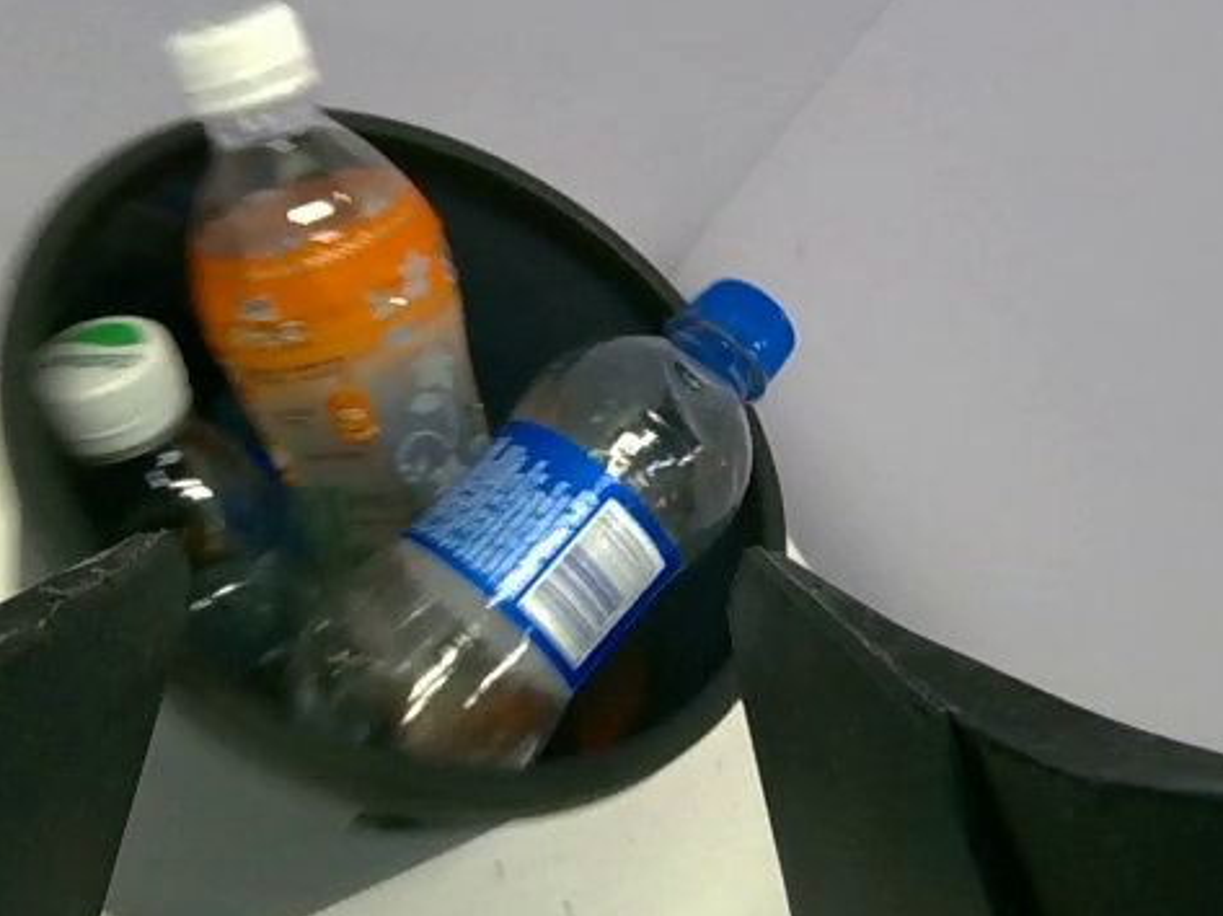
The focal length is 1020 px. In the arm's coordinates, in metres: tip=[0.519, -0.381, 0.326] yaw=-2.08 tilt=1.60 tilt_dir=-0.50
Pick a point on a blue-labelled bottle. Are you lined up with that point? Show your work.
Blue-labelled bottle: at (549, 549)
Going straight down, the gripper lands at: (330, 722)
Error right in the image ≈ 0.042 m
Error up in the image ≈ 0.048 m
Image right, in the arm's axes = (cos(yaw), sin(yaw)) = (cos(-2.08), sin(-2.08)) = (-0.487, -0.873)
Image up, in the arm's axes = (-sin(yaw), cos(yaw)) = (0.873, -0.487)
Move = error right × image right + error up × image up = 0.042 × (-0.487, -0.873) + 0.048 × (0.873, -0.487) = (0.021, -0.060) m
New position = tip + move = (0.519, -0.381) + (0.021, -0.060) = (0.540, -0.441) m
Length of the move = √(0.021² + (-0.060)²) = 0.064 m
Lined up (within 0.02 m)? 0.064 ≥ 0.02, so no
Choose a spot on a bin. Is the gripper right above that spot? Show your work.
Bin: at (572, 265)
Going straight down, the gripper lands at: (330, 722)
Error right in the image ≈ 0.052 m
Error up in the image ≈ 0.149 m
Image right, in the arm's axes = (cos(yaw), sin(yaw)) = (cos(-2.08), sin(-2.08)) = (-0.487, -0.873)
Image up, in the arm's axes = (-sin(yaw), cos(yaw)) = (0.873, -0.487)
Move = error right × image right + error up × image up = 0.052 × (-0.487, -0.873) + 0.149 × (0.873, -0.487) = (0.105, -0.118) m
New position = tip + move = (0.519, -0.381) + (0.105, -0.118) = (0.624, -0.499) m
Length of the move = √(0.105² + (-0.118)²) = 0.158 m
Lined up (within 0.02 m)? 0.158 ≥ 0.02, so no
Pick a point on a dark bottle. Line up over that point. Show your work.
Dark bottle: at (159, 459)
Going straight down, the gripper lands at: (330, 722)
Error right in the image ≈ -0.042 m
Error up in the image ≈ 0.067 m
Image right, in the arm's axes = (cos(yaw), sin(yaw)) = (cos(-2.08), sin(-2.08)) = (-0.487, -0.873)
Image up, in the arm's axes = (-sin(yaw), cos(yaw)) = (0.873, -0.487)
Move = error right × image right + error up × image up = -0.042 × (-0.487, -0.873) + 0.067 × (0.873, -0.487) = (0.079, 0.004) m
New position = tip + move = (0.519, -0.381) + (0.079, 0.004) = (0.598, -0.377) m
Length of the move = √(0.079² + 0.004²) = 0.079 m
Lined up before moving (within 0.02 m)? 0.079 ≥ 0.02, so no
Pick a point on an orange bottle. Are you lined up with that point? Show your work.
Orange bottle: at (327, 316)
Going straight down, the gripper lands at: (330, 722)
Error right in the image ≈ -0.017 m
Error up in the image ≈ 0.089 m
Image right, in the arm's axes = (cos(yaw), sin(yaw)) = (cos(-2.08), sin(-2.08)) = (-0.487, -0.873)
Image up, in the arm's axes = (-sin(yaw), cos(yaw)) = (0.873, -0.487)
Move = error right × image right + error up × image up = -0.017 × (-0.487, -0.873) + 0.089 × (0.873, -0.487) = (0.086, -0.029) m
New position = tip + move = (0.519, -0.381) + (0.086, -0.029) = (0.605, -0.410) m
Length of the move = √(0.086² + (-0.029)²) = 0.091 m
Lined up (within 0.02 m)? 0.091 ≥ 0.02, so no
